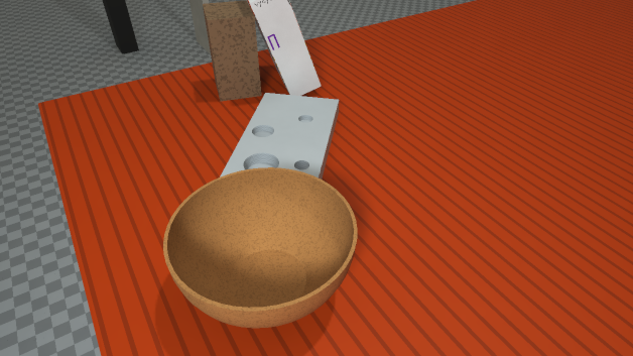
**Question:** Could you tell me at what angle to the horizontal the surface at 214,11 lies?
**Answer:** approx. 0°

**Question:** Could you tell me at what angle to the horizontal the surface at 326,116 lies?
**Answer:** approx. 0°

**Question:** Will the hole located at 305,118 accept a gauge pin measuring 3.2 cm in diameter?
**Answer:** no

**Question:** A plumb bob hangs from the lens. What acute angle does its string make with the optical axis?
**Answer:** approx. 50°

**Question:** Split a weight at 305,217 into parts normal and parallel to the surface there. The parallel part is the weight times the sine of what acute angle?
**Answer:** approx. 56°

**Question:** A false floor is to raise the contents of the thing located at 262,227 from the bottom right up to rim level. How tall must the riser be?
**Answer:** approx. 5.4 cm

